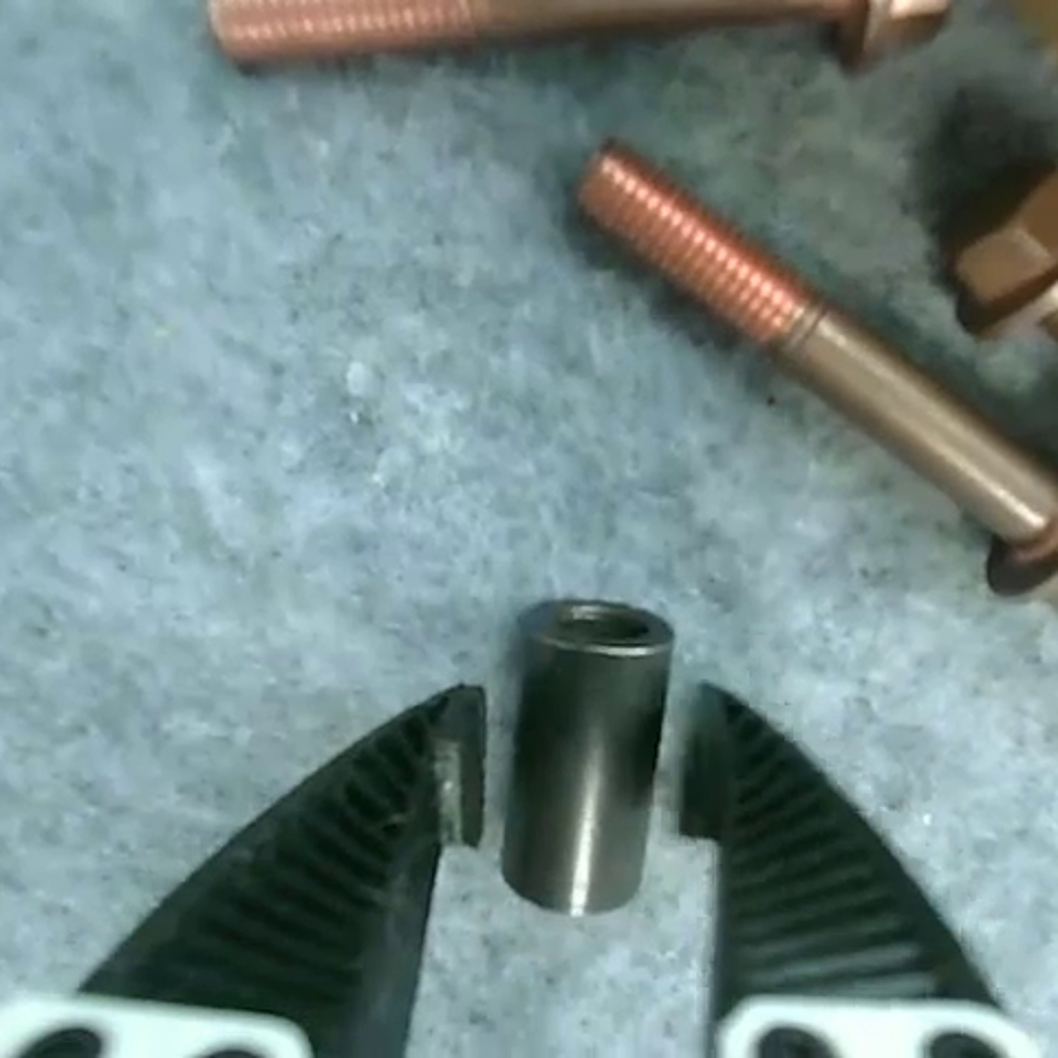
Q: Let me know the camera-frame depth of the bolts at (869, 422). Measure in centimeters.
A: The bolts at (869, 422) has a depth from the camera of 11.0 centimeters.
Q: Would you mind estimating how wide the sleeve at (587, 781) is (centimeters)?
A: Width-wise, the sleeve at (587, 781) comes in at 1.7 centimeters.
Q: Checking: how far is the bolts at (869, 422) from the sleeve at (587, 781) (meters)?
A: The distance of the bolts at (869, 422) from the sleeve at (587, 781) is about 0.051 meters.
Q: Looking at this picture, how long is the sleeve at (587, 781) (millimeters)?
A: A ruler laid along the sleeve at (587, 781) would read about 36 millimeters.
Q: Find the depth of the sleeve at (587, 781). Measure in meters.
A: Seen from the camera, the sleeve at (587, 781) lies at a depth of 0.112 meters.
